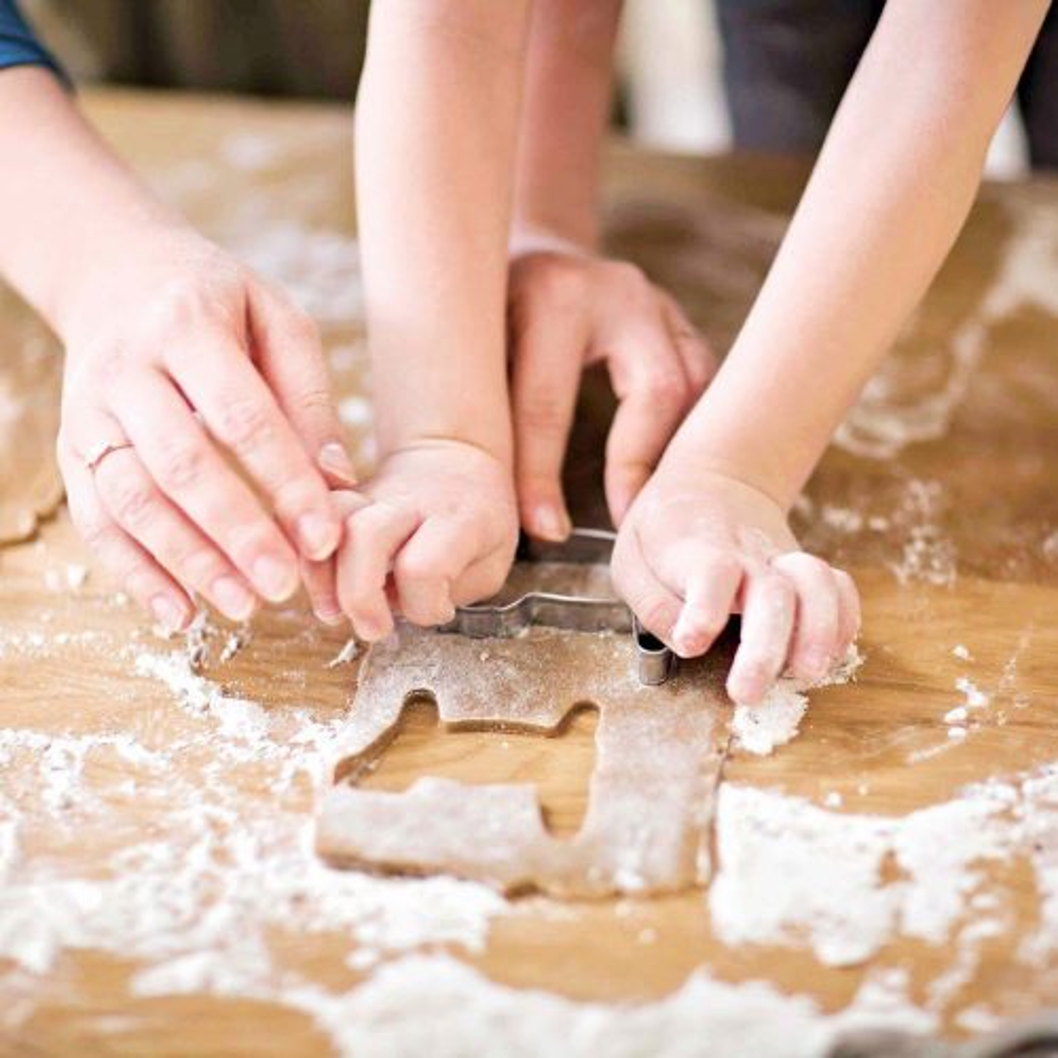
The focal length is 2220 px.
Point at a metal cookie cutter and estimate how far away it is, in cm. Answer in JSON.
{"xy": [568, 606], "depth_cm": 84.2}
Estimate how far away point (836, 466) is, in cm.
94.8
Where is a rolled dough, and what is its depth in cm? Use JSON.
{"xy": [508, 817], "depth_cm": 76.4}
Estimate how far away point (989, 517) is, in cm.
92.0
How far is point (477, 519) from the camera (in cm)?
82.9
